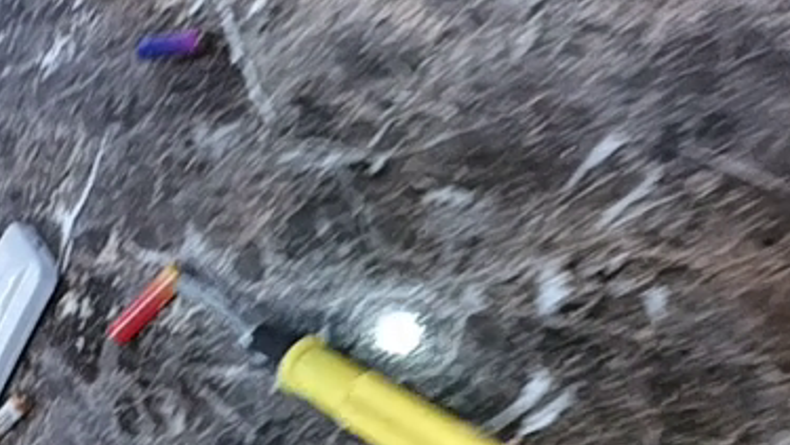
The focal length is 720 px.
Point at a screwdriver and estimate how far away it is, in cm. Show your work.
Pixel: (395, 420)
Edge pixels: (329, 416), (359, 365)
Size in pixels = sqrt((359 - 329)^2 + (416 - 365)^2) = 59 px
Physical size ≈ 1.8 cm
Distance = focal length * physical size / size in pixels = 720 * 1.8 / 59 = 22.0 cm
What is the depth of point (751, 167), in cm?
18.8
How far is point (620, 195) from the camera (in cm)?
20.4
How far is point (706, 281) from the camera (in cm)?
18.6
